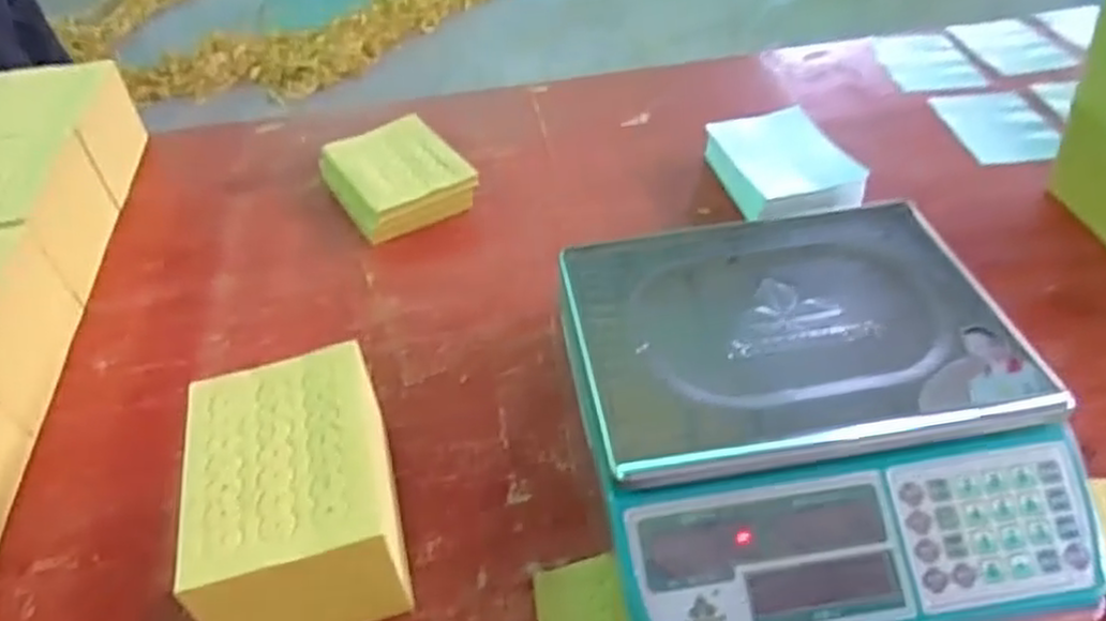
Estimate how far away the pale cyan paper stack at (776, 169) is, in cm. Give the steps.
Opposite edges: (710, 167), (867, 167)
True span: about 16.5 cm
Span in pixels = 867 - 710 = 157 px
Focal length: about 780 px
Distance from the camera = focal length * true span / span in pixels = 780 * 16.5 / 157 = 82.0 cm
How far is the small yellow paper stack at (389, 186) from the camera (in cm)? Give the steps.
Opposite edges: (337, 201), (461, 155)
True span: about 14.4 cm
Span in pixels = sqrt((461 - 337)^2 + (201 - 155)^2) = 132 px
Distance from the camera = focal length * true span / span in pixels = 780 * 14.4 / 132 = 85.1 cm
